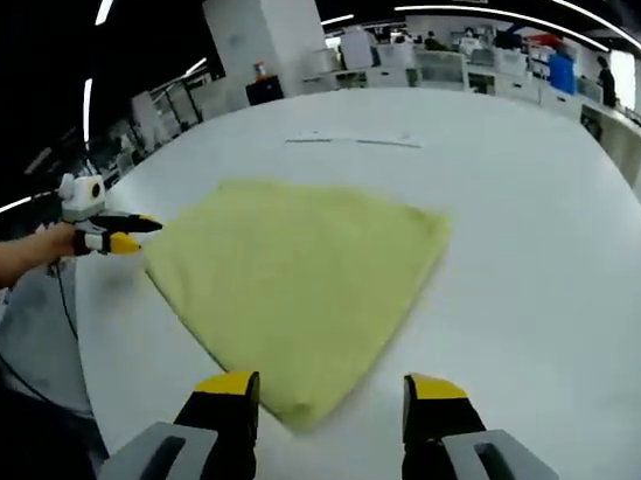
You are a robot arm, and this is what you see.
Input: What depth would a depth sensor at the camera report for point x=293, y=243?
Output: Approximately 22 centimeters
Input: What depth would a depth sensor at the camera report for point x=115, y=297?
Output: Approximately 27 centimeters
Input: What depth would a depth sensor at the camera report for point x=514, y=348?
Output: Approximately 11 centimeters
Input: What depth would a depth sensor at the camera report for point x=453, y=272?
Output: Approximately 16 centimeters
Input: What depth would a depth sensor at the camera report for point x=183, y=167?
Output: Approximately 63 centimeters
